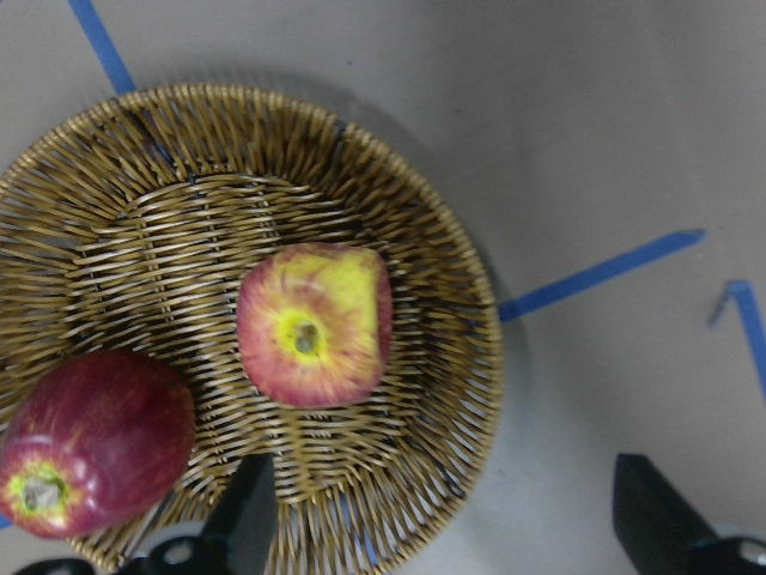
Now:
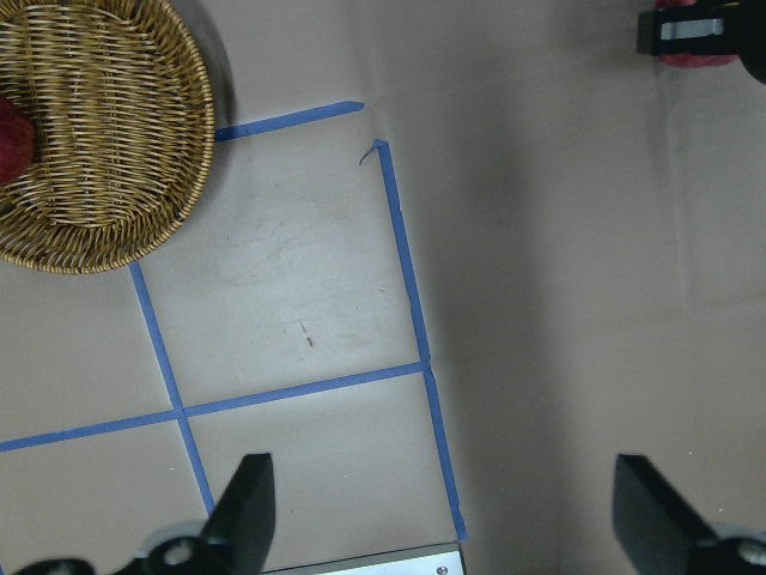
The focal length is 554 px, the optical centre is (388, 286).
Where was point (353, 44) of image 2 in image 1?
[681, 140]
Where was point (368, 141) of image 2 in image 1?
[717, 288]
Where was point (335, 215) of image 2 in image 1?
[670, 406]
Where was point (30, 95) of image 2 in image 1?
[165, 331]
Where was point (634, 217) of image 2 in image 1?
out of view
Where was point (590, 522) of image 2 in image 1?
out of view
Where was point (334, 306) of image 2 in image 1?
hidden
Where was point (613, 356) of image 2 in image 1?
out of view
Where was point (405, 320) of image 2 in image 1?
out of view
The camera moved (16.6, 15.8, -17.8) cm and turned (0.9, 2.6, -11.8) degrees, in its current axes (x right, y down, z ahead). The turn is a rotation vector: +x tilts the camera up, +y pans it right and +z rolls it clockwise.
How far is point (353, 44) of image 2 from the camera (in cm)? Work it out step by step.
Match in image 1: (681, 140)
Lens distortion: small
Corrected for the turn = (681, 140) rotated by (-0.9, -2.6, 11.8) degrees = (671, 211)
Parallax in x = 671 - 353 = 318 px
Pixels from centre = 671 - 388 = 283 px
Depth = (focal length * move right - pixels from centre * move ahead) / parallax = (554 * 16.6 - 283 * (-17.8)) / 318 = (9196.4 - (-5037.4)) / 318 = 14233.8 / 318 = 44.8 cm
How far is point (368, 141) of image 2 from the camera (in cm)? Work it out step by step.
Match in image 1: (717, 288)
Lens distortion: small
Corrected for the turn = (717, 288) rotated by (-0.9, -2.6, 11.8) degrees = (676, 360)
Parallax in x = 676 - 368 = 308 px
Pixels from centre = 676 - 388 = 288 px
Depth = (focal length * move right - pixels from centre * move ahead) / parallax = (554 * 16.6 - 288 * (-17.8)) / 308 = (9196.4 - (-5126.4)) / 308 = 14322.8 / 308 = 46.5 cm
